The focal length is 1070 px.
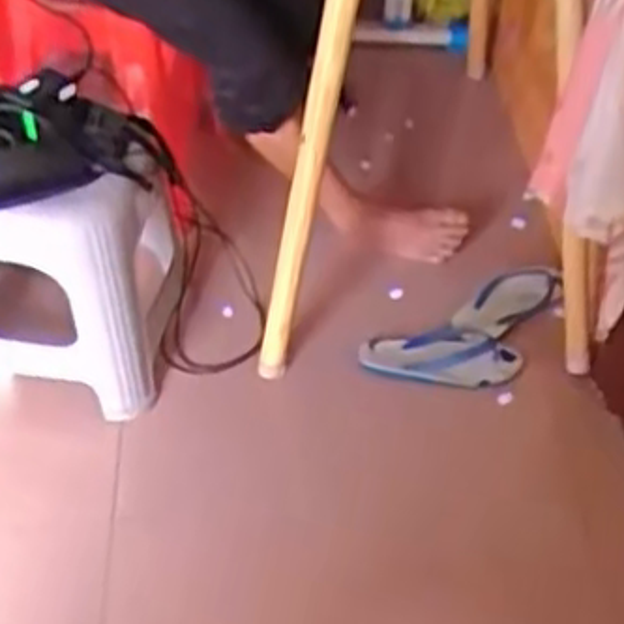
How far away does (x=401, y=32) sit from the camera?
7.180 feet

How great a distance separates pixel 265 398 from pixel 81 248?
361 mm

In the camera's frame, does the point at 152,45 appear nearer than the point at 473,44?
Yes

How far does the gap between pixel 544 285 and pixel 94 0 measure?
2.442 feet

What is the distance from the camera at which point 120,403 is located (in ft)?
4.66

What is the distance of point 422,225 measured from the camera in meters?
1.73

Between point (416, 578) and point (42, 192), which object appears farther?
point (416, 578)

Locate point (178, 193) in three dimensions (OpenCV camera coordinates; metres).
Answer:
(-0.179, -0.159, 1.508)

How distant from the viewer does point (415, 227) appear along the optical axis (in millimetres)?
1722

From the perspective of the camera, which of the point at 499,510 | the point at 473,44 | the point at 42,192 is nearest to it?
the point at 42,192

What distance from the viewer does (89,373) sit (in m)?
1.42

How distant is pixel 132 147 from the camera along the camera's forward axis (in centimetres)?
139.3

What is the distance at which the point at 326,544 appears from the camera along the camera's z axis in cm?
150.8

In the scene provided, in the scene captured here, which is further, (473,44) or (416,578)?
(473,44)

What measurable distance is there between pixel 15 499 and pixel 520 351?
78.9 centimetres

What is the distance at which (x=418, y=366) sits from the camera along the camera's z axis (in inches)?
61.90

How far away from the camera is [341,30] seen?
1.30 metres

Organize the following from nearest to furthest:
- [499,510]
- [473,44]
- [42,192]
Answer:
[42,192] < [499,510] < [473,44]

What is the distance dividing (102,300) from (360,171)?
76.9cm

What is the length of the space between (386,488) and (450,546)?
0.408ft

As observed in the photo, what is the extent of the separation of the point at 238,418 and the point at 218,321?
155 mm

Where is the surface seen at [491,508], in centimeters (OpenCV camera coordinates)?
(25.0, 27.4, 146.4)

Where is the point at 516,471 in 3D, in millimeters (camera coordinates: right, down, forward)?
(284, 222, 1465)
